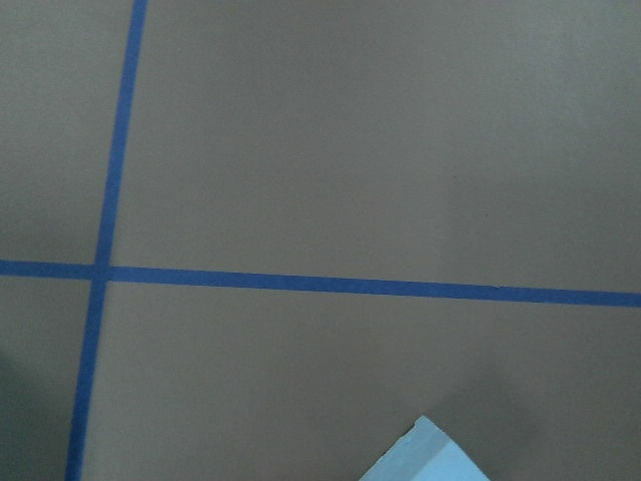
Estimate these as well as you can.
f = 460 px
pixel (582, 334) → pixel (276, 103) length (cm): 28
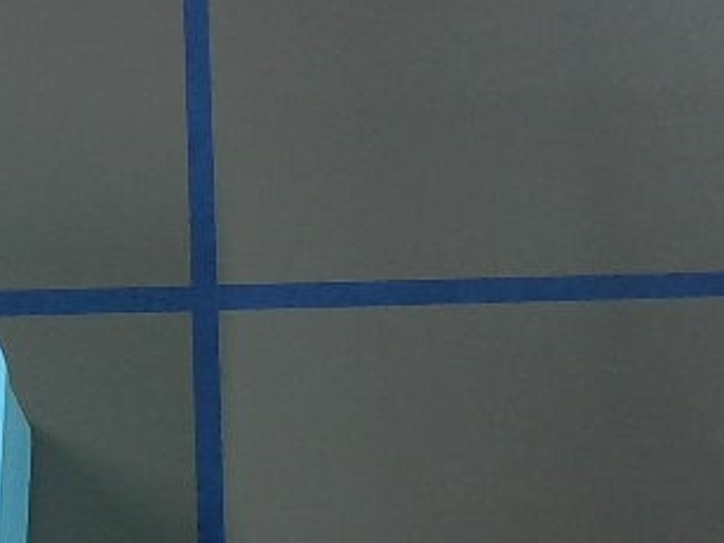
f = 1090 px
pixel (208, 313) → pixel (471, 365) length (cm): 10
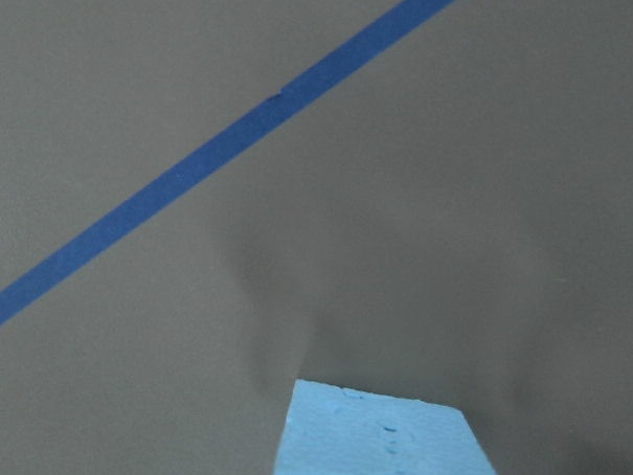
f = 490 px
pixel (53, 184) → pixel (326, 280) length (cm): 10
